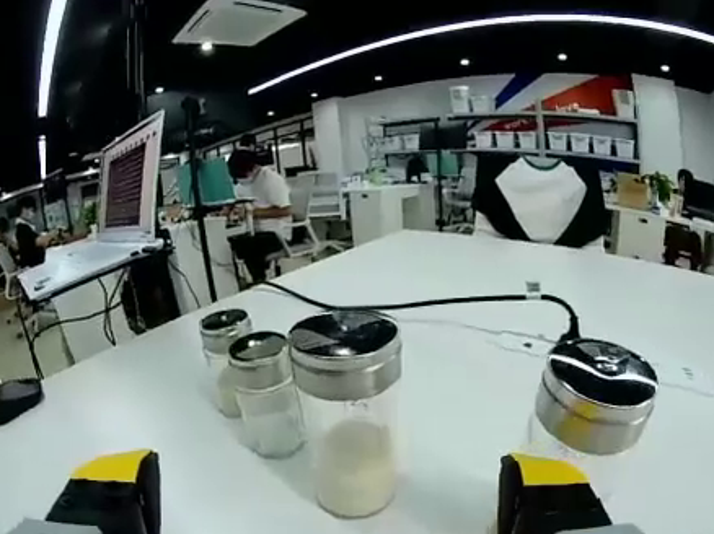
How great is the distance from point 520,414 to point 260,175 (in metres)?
2.113

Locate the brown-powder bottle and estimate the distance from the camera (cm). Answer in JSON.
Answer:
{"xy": [595, 398], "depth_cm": 9.4}

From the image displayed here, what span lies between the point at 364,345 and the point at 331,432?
0.047 meters

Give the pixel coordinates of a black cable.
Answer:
[414, 305]

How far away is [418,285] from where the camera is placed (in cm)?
57.2

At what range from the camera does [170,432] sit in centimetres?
24.4

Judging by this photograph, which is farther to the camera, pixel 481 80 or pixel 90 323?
pixel 481 80

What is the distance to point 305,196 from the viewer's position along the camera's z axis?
2.464 meters

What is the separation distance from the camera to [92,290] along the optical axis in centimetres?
142.4

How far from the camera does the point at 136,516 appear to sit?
0.054m

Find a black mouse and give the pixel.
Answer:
(10,399)

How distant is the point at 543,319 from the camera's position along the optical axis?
409mm

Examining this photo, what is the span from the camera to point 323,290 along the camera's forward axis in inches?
22.69

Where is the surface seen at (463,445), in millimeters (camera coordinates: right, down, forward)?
(83, 131, 223)

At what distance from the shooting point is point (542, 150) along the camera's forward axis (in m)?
3.976

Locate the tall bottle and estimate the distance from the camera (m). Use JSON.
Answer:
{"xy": [349, 411], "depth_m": 0.145}

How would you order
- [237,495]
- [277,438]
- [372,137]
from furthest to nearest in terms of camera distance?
[372,137] → [277,438] → [237,495]

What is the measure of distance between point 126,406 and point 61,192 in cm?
423.8

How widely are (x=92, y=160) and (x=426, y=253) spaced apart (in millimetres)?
5697

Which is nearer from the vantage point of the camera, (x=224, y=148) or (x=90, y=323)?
(x=90, y=323)

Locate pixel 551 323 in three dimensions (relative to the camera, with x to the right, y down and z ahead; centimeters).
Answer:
(26.0, 6.7, 40.0)
